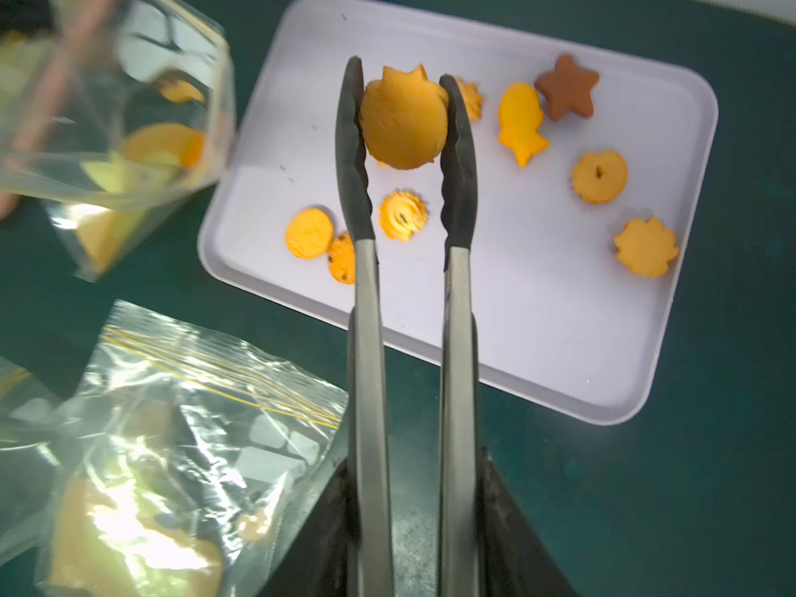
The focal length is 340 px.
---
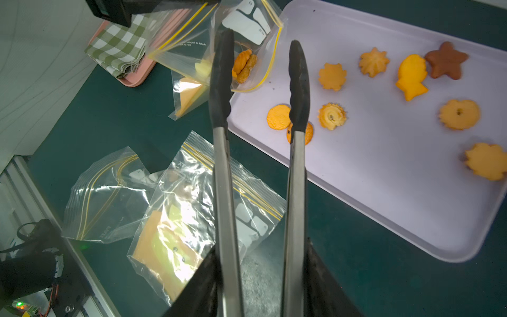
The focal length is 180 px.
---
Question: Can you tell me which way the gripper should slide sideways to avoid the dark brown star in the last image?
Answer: left

